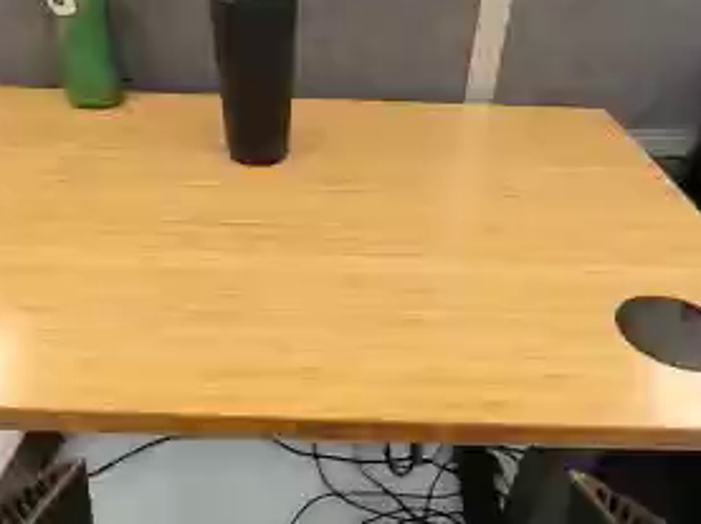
Q: Can you estimate how far the black cup at (x=254, y=69) is from the tabletop at (x=353, y=284) in inches? A rough figure will do.
A: 10
Q: Judge whether the tabletop at (x=353, y=284) lies more than 40 in away from the camera. Yes or no?
A: no
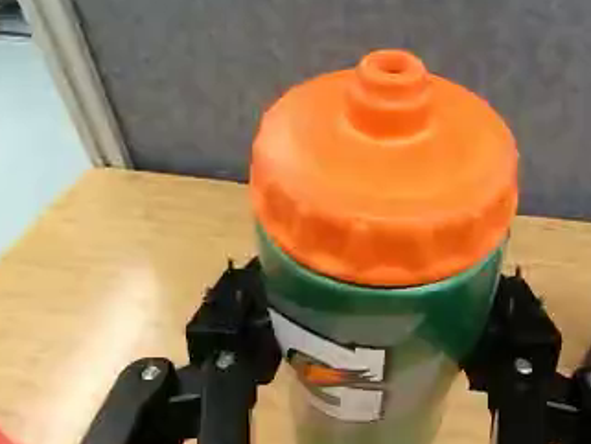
Q: Can you estimate how far the green bottle at (x=372, y=413) is from the wooden table at (x=181, y=236) in inches? A rough figure will do.
A: 15
Q: Judge whether the surface at (x=542, y=345) lies more than 8 in away from the camera. Yes or no?
A: no
